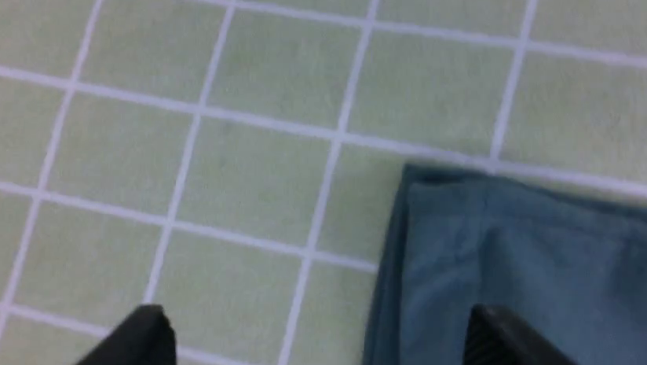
Prompt: Less than 0.15 meters from the camera: is that where point (294,188) is?
(A) No
(B) Yes
Response: (A)

Prompt: I'd like the distance from the camera to point (498,150).
(A) 0.06 meters
(B) 0.03 meters
(C) 0.11 meters
(D) 0.21 meters
Response: (D)

Prompt: How far does point (436,338) lie from the point of view of this shot?
(A) 0.20 meters
(B) 0.42 meters
Response: (A)

Prompt: distance point (142,24) and point (100,257)
(A) 0.02 meters
(B) 0.08 meters
(C) 0.05 meters
(D) 0.03 meters
Response: (B)

